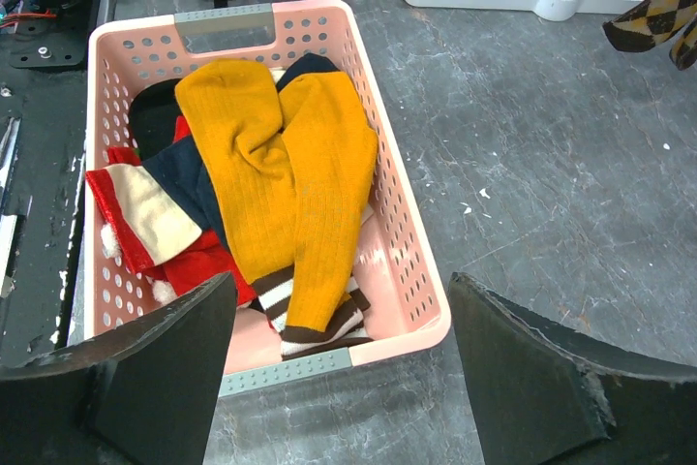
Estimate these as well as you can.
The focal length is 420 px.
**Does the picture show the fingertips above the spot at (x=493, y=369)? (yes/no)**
yes

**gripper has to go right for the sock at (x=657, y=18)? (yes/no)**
yes

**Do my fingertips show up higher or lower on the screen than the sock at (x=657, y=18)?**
lower

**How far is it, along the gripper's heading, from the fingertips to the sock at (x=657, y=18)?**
30.5 cm

